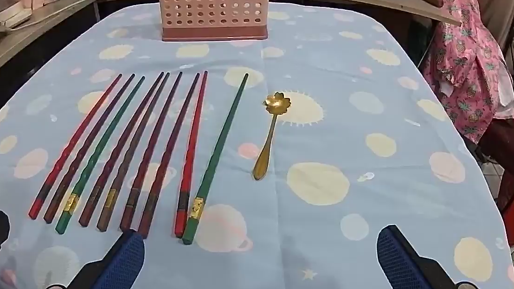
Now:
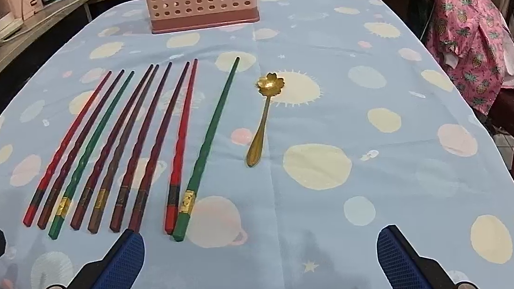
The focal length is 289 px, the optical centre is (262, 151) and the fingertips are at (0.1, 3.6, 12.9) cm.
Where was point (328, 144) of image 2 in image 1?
[328, 164]
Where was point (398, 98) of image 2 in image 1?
[394, 124]
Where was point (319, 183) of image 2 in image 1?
[319, 199]
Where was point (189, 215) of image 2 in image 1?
[198, 220]
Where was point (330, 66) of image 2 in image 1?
[332, 89]
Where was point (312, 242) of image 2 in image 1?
[311, 252]
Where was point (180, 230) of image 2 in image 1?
[189, 234]
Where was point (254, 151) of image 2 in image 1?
[260, 165]
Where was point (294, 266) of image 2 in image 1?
[294, 273]
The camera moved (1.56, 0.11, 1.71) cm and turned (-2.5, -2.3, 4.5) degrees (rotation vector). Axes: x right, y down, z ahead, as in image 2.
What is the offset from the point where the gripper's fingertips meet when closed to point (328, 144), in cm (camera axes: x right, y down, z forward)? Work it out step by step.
Same point in image 1: (328, 164)
Lens distortion: small
Without the rotation = (328, 164) rotated by (2.5, 2.3, -4.5) degrees = (341, 146)
Disparity in x = 341 - 328 = 13 px
Pixels from centre = 341 - 262 = 79 px
Depth = (focal length × move right - pixels from centre × move ahead) / disparity = (289 × 1.56 - 79 × 1.71) / 13 = (450.84 - 135.09) / 13 = 315.75 / 13 = 24.3 cm
Right of the camera ≈ 5.7 cm
Down from the camera ≈ -0.6 cm
Offset = (right, down, depth) - fingertips = (5.7, -0.6, 24.3) - (0.1, 3.6, 12.9) = (5.6, -4.2, 11.4) cm
Between the fingers? no
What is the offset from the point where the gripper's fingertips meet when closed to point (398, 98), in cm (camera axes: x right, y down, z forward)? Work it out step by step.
Same point in image 1: (394, 124)
Lens distortion: too large to triangulate
Depth ≈ 28.6 cm
Right of the camera ≈ 14.9 cm
Down from the camera ≈ -5.8 cm
Offset = (right, down, depth) - fingertips = (14.9, -5.8, 28.6) - (0.1, 3.6, 12.9) = (14.8, -9.4, 15.7) cm
Between the fingers? no
